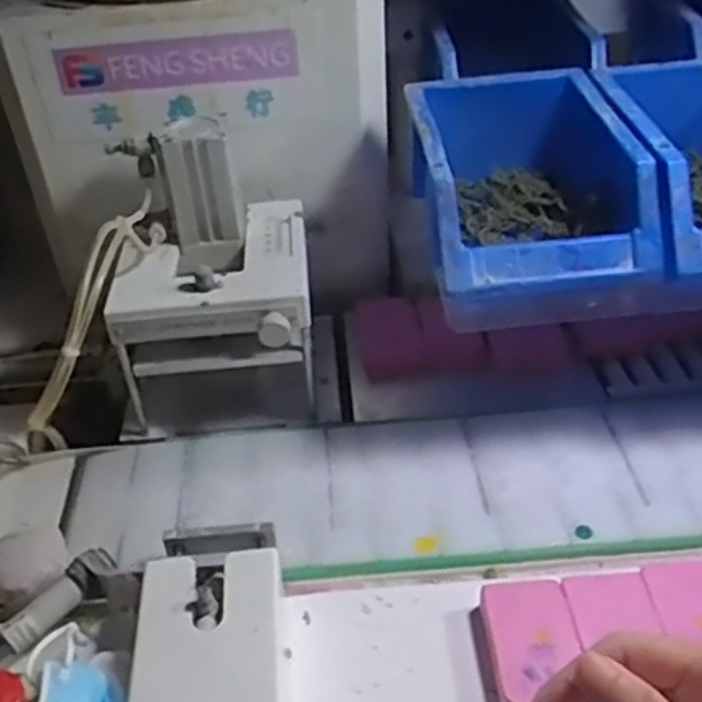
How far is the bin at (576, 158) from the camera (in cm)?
50.6
